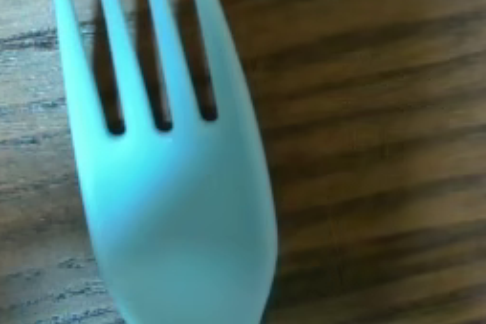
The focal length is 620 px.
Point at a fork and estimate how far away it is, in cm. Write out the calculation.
Pixel: (176, 190)
Edge pixels: (92, 242), (273, 207)
Size in pixels = √((273 - 92)² + (242 - 207)²) = 184 px
Physical size ≈ 2.5 cm
Distance = focal length · physical size / size in pixels = 620 · 2.5 / 184 = 8.4 cm
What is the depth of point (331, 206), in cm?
8.9
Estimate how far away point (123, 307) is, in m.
0.085
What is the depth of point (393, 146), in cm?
8.7
